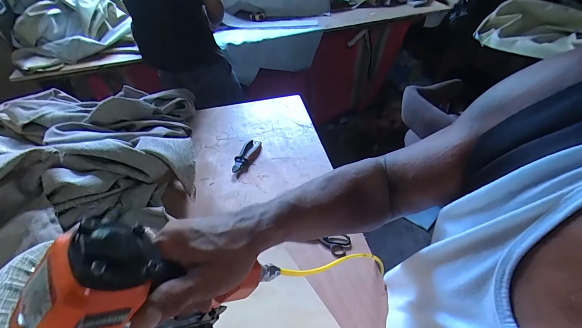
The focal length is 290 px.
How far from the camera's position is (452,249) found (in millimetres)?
278

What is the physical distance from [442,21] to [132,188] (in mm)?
1787

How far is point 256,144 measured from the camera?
3.412 feet

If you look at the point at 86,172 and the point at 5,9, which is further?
the point at 5,9

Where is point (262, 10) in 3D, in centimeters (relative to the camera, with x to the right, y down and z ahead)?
(-16.7, -89.9, 171.2)

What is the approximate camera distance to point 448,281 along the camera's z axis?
0.934 feet

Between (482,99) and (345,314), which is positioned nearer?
(482,99)

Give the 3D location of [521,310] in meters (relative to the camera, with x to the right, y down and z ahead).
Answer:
(0.168, 0.107, 0.213)

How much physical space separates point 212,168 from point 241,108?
1.130 ft

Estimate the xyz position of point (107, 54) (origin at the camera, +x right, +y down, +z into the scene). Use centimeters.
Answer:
(-90.3, -53.9, 144.0)

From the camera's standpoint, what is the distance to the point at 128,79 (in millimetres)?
1579

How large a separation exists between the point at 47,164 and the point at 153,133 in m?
0.266

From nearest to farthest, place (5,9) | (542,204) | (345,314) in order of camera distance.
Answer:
(542,204)
(345,314)
(5,9)

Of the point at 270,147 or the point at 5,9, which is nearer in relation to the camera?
the point at 270,147

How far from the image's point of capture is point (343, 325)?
2.020 feet

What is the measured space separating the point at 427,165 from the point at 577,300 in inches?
6.45

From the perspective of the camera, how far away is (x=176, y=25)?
1.211 meters

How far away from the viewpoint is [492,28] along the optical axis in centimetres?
143.3

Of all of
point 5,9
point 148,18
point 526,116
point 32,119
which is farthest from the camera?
point 5,9

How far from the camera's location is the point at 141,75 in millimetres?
1570

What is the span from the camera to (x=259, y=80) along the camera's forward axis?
1.628m

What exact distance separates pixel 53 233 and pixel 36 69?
1.145 meters

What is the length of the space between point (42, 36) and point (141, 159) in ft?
3.879
